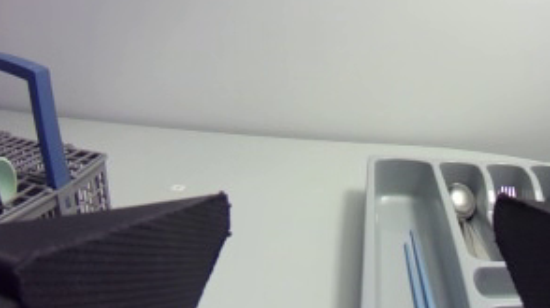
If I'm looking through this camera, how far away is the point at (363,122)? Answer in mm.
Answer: 802 mm
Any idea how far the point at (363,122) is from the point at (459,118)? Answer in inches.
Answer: 7.4 in
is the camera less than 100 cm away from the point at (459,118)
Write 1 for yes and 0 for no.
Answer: 1
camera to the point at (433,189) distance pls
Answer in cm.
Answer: 49.7 cm
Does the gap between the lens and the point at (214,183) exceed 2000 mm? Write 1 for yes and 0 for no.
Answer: 0
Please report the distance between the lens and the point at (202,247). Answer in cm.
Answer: 9.5 cm
